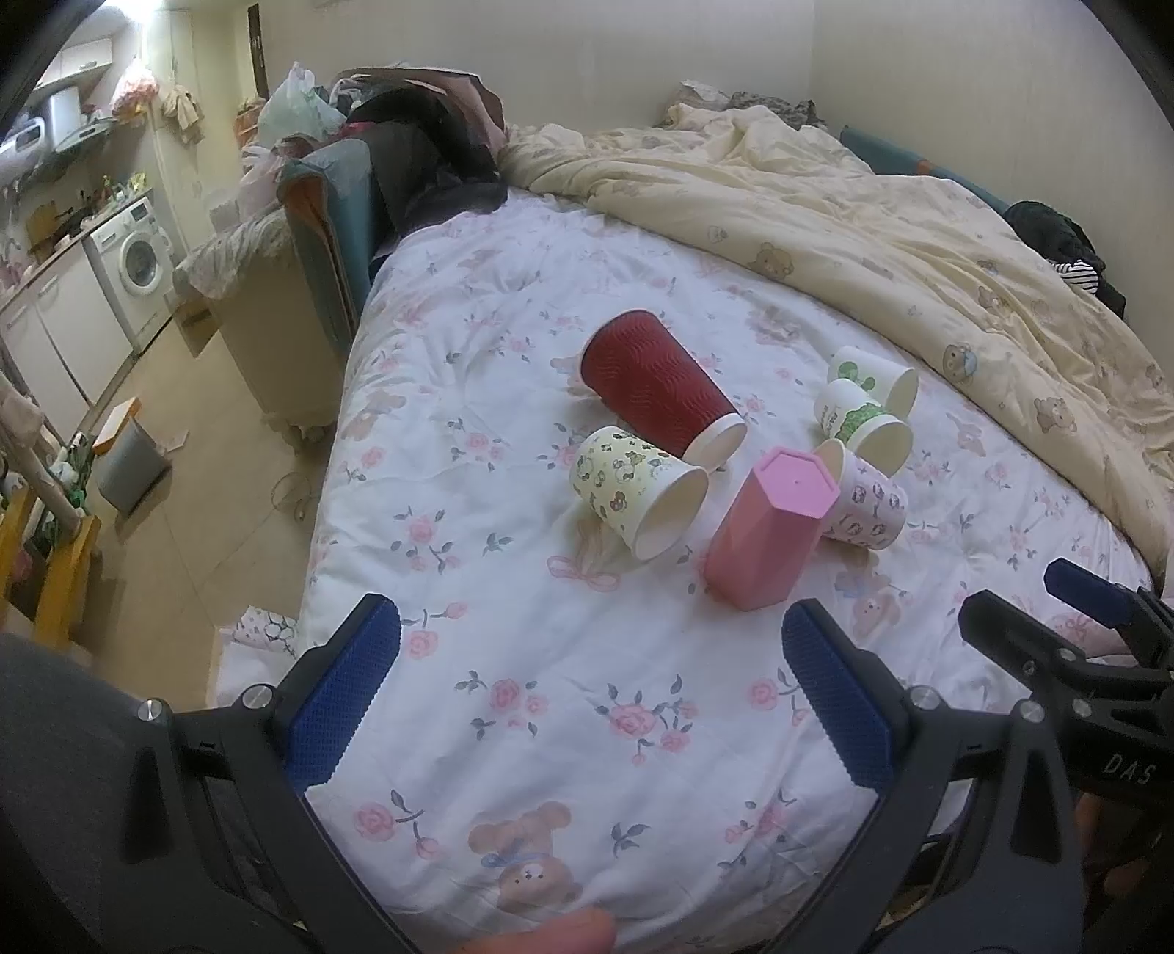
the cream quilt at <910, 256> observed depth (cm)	55.4
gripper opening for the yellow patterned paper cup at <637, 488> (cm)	5.7
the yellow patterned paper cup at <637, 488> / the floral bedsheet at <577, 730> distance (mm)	141
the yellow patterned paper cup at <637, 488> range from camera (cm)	25.9
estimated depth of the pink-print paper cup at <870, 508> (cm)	26.3
